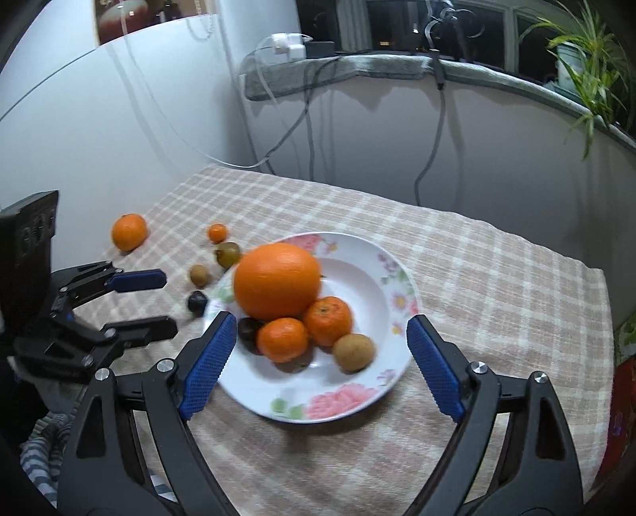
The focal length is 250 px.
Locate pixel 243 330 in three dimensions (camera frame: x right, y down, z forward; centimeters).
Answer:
(-6.1, 6.4, 18.4)

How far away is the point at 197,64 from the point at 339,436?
2.260 feet

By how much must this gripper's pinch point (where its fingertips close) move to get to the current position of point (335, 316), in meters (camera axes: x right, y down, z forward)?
(0.010, 0.011, 0.046)

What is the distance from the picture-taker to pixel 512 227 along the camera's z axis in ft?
1.205

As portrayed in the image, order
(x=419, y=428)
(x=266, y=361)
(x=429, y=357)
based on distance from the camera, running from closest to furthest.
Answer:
(x=429, y=357), (x=419, y=428), (x=266, y=361)

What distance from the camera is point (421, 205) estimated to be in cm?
47.2

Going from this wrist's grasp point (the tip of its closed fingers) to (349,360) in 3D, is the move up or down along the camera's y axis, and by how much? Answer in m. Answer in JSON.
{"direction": "down", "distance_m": 0.039}

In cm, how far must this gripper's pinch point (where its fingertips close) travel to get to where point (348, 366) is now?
5.6

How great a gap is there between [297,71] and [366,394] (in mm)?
534

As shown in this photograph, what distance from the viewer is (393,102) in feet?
1.184

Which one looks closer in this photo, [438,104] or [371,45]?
[438,104]

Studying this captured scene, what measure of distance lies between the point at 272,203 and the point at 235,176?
0.151m

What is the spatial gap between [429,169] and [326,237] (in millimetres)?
293

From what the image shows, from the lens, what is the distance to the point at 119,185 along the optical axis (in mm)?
364

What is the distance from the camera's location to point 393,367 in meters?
0.147

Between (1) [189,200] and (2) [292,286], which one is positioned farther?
(1) [189,200]

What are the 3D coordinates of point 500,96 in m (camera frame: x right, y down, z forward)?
(0.277, -0.237, 0.240)

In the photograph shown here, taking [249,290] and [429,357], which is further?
[249,290]

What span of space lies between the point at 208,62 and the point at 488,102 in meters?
0.592

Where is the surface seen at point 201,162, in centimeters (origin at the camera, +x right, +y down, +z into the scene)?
(-29.0, -21.8, 52.3)

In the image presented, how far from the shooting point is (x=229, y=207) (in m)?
0.371

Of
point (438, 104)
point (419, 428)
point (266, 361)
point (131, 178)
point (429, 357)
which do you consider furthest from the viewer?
point (131, 178)

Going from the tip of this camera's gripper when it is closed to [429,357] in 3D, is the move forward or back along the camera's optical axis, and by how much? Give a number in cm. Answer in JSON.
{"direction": "back", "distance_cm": 4.2}

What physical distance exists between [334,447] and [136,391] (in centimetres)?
14.3

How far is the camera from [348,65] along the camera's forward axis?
33.9cm

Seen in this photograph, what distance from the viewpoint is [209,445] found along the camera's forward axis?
13.6cm

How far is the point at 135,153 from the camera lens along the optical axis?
0.369 meters
